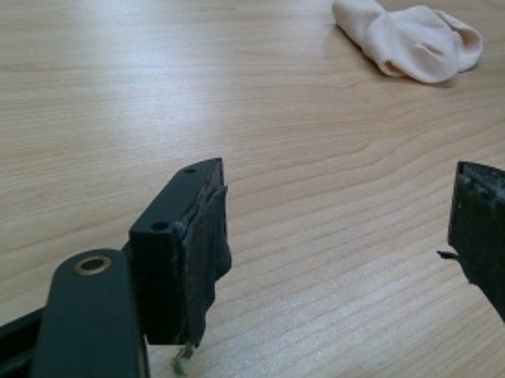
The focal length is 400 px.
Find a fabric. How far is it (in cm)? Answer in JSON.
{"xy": [419, 43], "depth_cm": 26.4}
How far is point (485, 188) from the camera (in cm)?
8.6
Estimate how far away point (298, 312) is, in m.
0.128
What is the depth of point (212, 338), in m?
0.116
